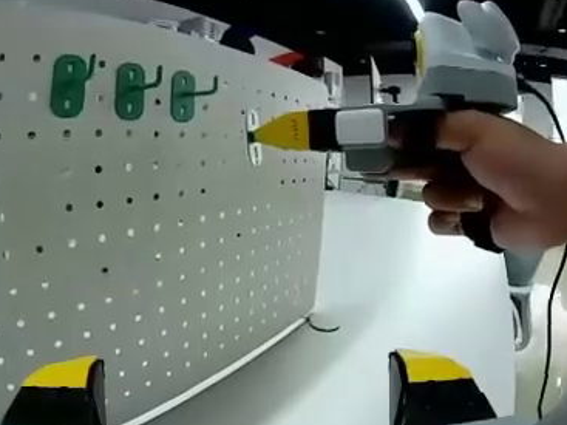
Distance between point (404,71) and point (192,61) please
Answer in cm. Roughly is fine. Answer: 561
Distance between point (59,73) and point (169,263) please
Answer in cm. Roughly is fine. Answer: 18
Distance between point (210,393) and point (509,76) please
Answer in cm. Roughly is fine. Answer: 41
I want to know how far point (451,146) is from the camera. Answer in cm. Roughly is fine. Answer: 17
is point (210,393) further away than 24 centimetres from cam Answer: Yes.
